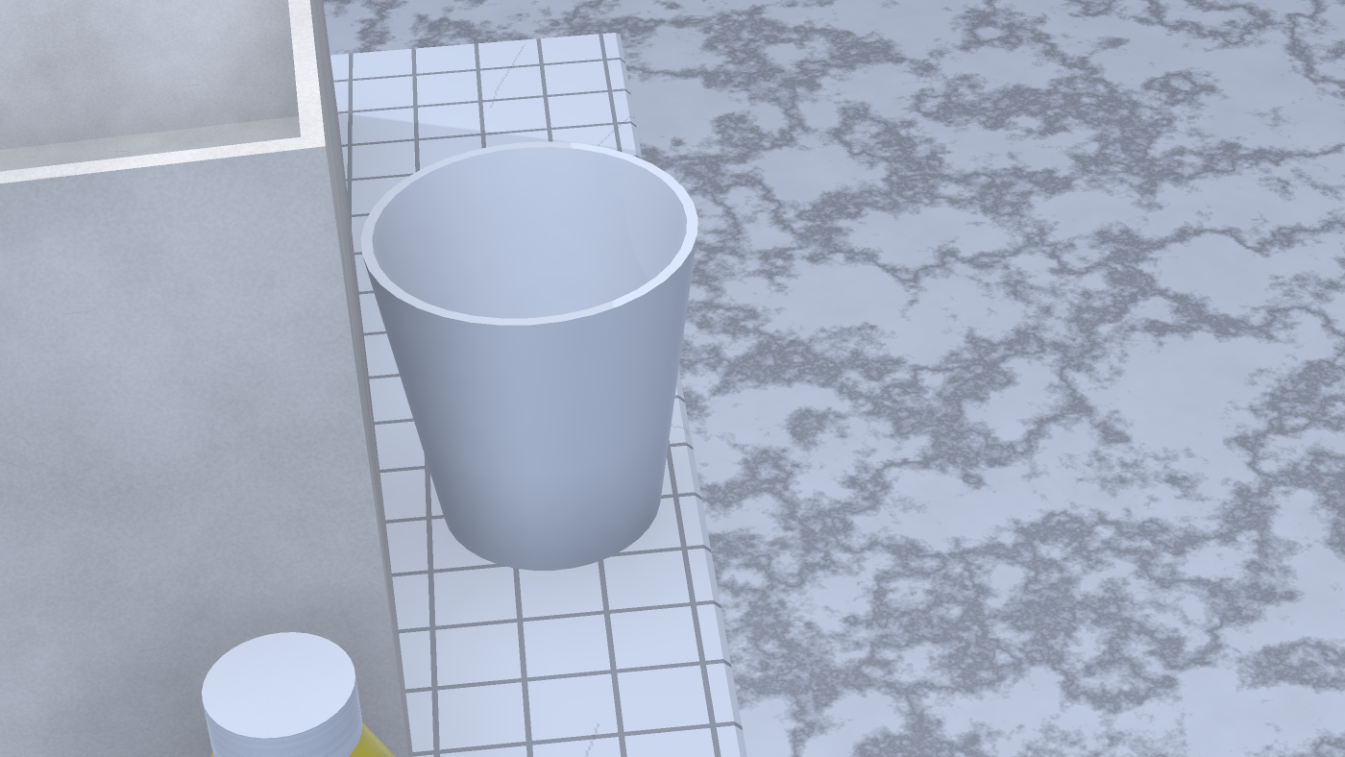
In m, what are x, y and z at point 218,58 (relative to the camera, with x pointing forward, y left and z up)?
(0.872, 0.161, 0.114)

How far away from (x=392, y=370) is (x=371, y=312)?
33mm

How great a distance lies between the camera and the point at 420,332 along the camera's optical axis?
63.7 cm

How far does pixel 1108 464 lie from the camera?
6.719 ft

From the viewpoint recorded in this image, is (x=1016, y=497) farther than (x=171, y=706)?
Yes

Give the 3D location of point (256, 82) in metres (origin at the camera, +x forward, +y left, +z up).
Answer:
(0.880, 0.149, 0.106)

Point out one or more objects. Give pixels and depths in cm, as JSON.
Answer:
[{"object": "cup", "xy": [540, 391], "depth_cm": 63.8}]

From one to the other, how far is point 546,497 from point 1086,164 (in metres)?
1.83

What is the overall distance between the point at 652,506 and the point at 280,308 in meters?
0.24

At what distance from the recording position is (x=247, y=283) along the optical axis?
0.46m

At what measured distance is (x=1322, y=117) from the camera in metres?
2.49

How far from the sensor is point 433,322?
630mm

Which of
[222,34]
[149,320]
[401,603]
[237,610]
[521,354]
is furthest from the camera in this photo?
[222,34]

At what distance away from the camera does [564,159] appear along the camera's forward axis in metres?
0.69

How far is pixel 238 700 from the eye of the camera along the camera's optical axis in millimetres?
479

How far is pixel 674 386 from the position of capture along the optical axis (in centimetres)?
67.9

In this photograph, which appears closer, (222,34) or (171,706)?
(171,706)

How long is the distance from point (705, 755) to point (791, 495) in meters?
1.41
